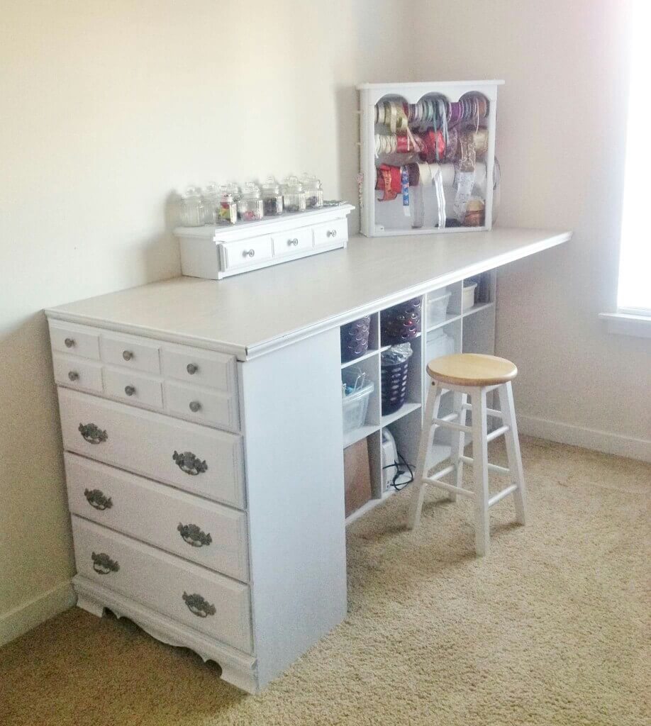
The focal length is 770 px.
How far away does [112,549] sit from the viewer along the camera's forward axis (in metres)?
2.17

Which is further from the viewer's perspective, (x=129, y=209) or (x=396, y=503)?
(x=396, y=503)

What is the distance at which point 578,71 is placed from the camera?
116 inches

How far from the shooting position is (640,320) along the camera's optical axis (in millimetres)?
2998

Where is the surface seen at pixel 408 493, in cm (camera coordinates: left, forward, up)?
(-32, 292, -49)

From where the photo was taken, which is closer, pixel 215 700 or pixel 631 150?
pixel 215 700

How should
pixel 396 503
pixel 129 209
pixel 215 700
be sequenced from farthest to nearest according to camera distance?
pixel 396 503, pixel 129 209, pixel 215 700

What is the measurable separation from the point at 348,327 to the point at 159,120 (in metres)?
0.85

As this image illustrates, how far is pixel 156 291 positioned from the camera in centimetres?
228

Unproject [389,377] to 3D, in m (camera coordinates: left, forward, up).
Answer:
(-0.23, 2.71, -0.05)

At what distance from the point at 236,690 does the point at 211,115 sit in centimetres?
173

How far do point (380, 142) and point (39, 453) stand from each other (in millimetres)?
1779

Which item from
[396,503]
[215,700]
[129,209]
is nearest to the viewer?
[215,700]

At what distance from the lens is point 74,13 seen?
2.06 meters

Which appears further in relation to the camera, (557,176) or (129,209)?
(557,176)

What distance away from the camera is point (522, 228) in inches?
127

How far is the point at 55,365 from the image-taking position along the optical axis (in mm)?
2119

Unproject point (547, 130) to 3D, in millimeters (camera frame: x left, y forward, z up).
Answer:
(-885, 3082, 928)

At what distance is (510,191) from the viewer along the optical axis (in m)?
3.24

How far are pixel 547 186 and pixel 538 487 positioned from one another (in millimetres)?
1213

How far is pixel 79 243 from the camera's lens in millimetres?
2178

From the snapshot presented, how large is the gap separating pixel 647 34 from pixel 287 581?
2.30 meters

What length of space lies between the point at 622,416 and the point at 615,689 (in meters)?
1.49
